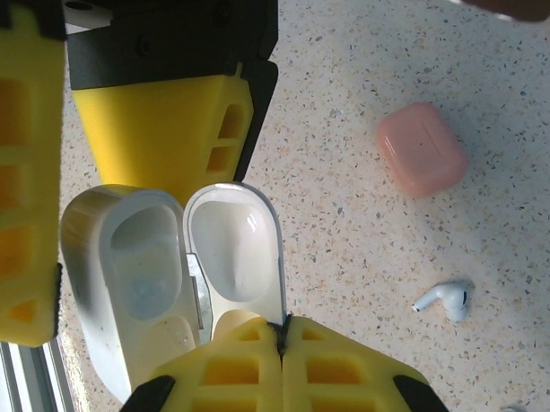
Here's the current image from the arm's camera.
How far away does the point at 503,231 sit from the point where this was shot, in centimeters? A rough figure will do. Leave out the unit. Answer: 22
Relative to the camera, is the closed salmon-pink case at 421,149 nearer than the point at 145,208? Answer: No
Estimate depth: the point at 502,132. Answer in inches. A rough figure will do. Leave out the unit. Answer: 9
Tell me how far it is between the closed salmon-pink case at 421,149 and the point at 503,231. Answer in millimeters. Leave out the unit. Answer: 74
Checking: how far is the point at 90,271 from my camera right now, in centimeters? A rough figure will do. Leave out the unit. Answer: 7
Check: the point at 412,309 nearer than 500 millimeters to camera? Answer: Yes
